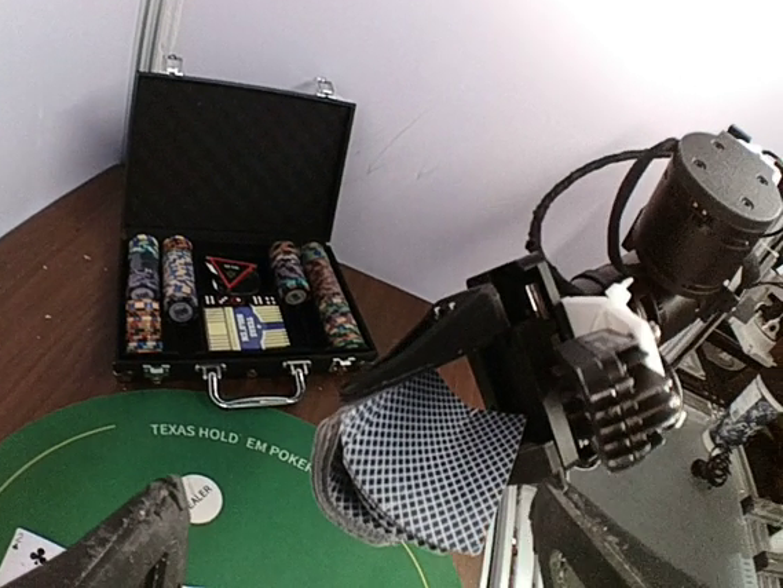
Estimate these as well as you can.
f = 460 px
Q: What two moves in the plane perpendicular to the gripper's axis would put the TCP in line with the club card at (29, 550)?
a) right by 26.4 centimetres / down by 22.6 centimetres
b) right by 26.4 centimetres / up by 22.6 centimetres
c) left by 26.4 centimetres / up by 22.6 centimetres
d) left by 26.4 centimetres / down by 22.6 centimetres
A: d
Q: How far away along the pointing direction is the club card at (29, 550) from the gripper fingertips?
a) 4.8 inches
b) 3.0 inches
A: b
